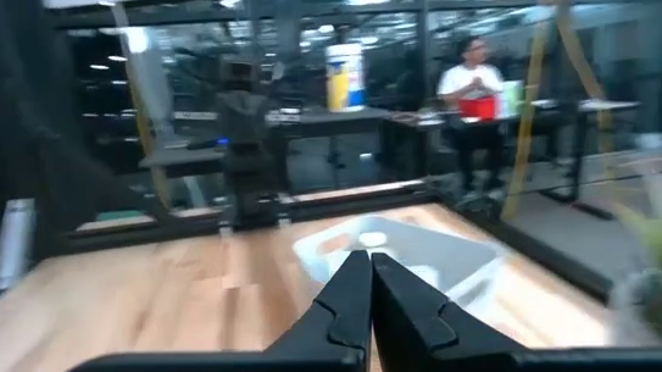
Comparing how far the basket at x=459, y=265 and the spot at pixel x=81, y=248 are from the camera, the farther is the spot at pixel x=81, y=248.
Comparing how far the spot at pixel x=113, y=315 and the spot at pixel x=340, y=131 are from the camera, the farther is the spot at pixel x=340, y=131.
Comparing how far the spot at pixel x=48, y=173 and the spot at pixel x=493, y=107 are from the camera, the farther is the spot at pixel x=493, y=107.
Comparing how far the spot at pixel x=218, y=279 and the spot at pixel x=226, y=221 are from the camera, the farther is the spot at pixel x=226, y=221.
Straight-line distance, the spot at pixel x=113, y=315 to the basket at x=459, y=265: 43.1 cm.
